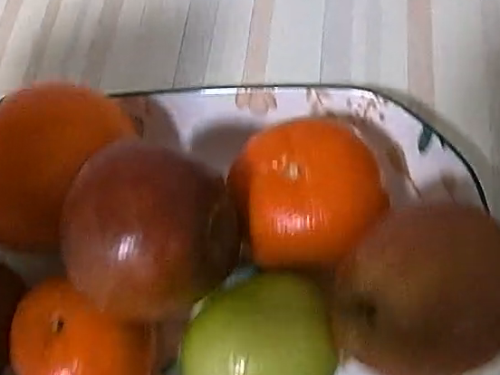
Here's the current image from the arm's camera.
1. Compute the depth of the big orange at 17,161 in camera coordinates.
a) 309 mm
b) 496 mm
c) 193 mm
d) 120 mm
c)
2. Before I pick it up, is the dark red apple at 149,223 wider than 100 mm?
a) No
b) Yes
a)
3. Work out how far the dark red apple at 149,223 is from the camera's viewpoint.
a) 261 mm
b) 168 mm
b)
